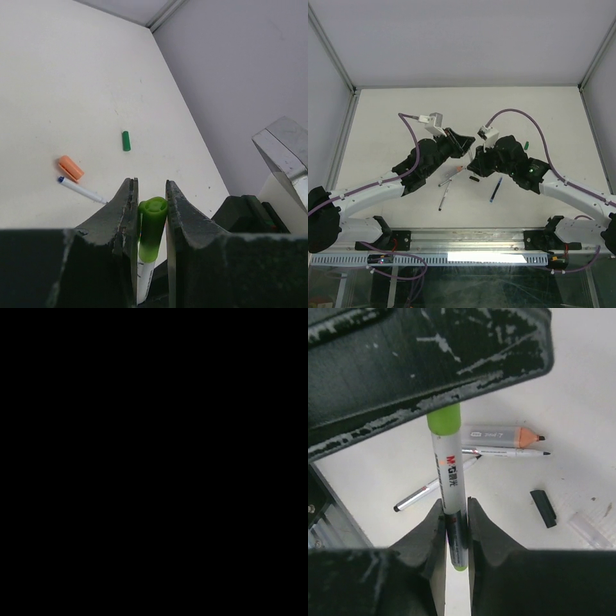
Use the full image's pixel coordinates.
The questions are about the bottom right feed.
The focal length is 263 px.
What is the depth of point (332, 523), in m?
0.396
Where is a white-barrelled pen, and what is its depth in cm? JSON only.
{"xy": [451, 484], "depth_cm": 10.2}
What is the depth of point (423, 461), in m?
0.345
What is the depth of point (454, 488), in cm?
10.4
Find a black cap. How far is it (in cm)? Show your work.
Location: (542, 507)
Edge pixels: (536, 490), (553, 526)
Size in the image = √((553 - 536)² + (526 - 490)²) = 40 px
Physical size ≈ 4.0 cm
Depth = focal length · physical size / size in the image = 263 · 4.0 / 40 = 26.3 cm
